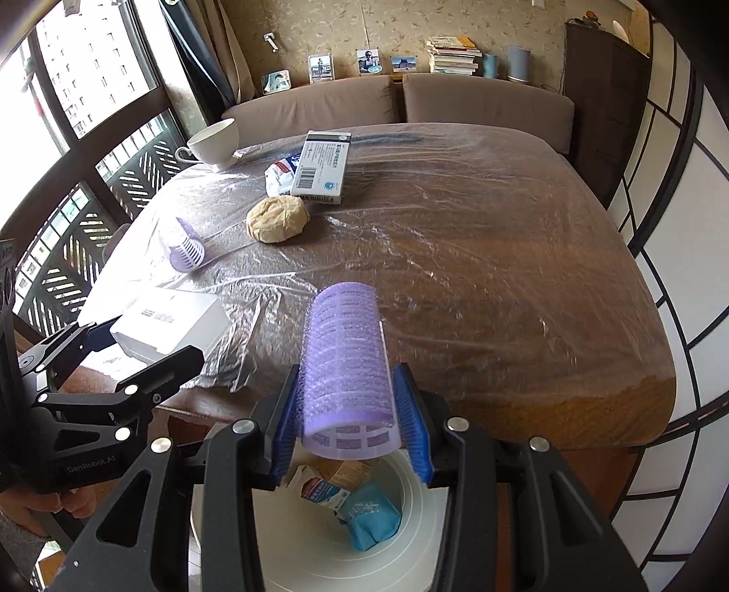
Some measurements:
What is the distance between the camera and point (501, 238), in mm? 210 mm.
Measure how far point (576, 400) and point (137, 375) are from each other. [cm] 25 cm.
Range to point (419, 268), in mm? 207 mm.
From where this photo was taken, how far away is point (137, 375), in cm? 10 cm.
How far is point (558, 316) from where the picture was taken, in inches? 6 in.
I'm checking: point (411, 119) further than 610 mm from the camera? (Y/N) Y.
